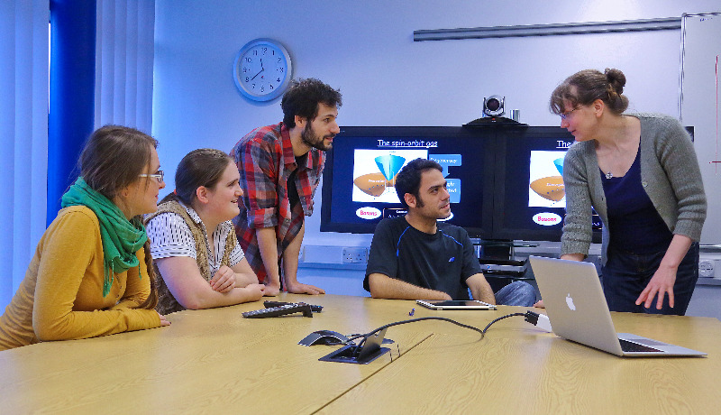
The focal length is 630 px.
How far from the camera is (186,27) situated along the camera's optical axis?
411 centimetres

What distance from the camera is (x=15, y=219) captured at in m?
3.08

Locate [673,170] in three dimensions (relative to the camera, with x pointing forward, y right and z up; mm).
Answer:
(2010, 995, 119)

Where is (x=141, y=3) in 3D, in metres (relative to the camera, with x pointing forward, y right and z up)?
(3.95, -1.36, 1.27)

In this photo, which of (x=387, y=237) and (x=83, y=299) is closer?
(x=83, y=299)

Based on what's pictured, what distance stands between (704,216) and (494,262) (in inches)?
54.4

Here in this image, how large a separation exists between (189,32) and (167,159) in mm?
838

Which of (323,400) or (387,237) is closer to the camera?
(323,400)

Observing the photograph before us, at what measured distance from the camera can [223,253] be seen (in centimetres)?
219

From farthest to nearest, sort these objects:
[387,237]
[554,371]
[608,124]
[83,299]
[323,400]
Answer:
[387,237] → [608,124] → [83,299] → [554,371] → [323,400]

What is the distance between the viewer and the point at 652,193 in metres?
2.03

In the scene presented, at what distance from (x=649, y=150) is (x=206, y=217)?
145 cm

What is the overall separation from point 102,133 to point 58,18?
219 cm

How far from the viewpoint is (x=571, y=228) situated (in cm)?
223

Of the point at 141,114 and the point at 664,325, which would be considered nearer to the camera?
the point at 664,325

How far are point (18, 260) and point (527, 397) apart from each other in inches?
114

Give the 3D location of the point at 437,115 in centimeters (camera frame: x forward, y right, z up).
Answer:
(371, 45, 54)

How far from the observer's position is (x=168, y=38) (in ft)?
13.6

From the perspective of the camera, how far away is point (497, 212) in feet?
11.0

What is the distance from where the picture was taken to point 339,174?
3576 millimetres

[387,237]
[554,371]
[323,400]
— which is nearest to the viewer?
[323,400]

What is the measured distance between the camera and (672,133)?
2020 millimetres

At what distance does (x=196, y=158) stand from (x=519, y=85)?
216 cm
